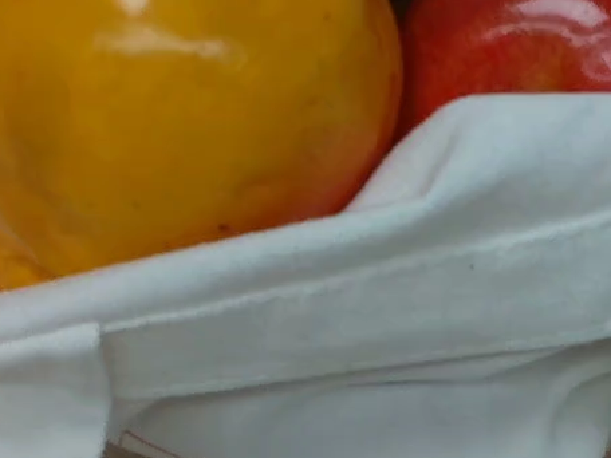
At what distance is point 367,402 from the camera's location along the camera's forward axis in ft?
0.705

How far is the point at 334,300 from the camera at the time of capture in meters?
0.191

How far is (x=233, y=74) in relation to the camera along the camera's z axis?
0.188 metres

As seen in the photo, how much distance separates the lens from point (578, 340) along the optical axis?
0.203m

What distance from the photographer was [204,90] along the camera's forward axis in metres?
0.186

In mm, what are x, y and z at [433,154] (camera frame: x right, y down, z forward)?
(21, -12, 199)

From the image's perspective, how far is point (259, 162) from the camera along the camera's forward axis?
19.0cm

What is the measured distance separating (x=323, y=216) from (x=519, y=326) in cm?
3.8

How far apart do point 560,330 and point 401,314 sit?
0.093 feet

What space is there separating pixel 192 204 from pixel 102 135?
0.055 feet

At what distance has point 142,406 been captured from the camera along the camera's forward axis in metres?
0.198

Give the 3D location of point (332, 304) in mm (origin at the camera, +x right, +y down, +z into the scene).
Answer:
(4, 12, 191)

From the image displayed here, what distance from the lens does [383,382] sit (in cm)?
21.3

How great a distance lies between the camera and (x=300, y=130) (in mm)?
194

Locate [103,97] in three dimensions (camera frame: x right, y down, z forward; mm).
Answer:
(-30, -20, 186)

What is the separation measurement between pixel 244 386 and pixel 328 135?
1.71 inches

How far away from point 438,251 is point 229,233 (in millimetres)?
33
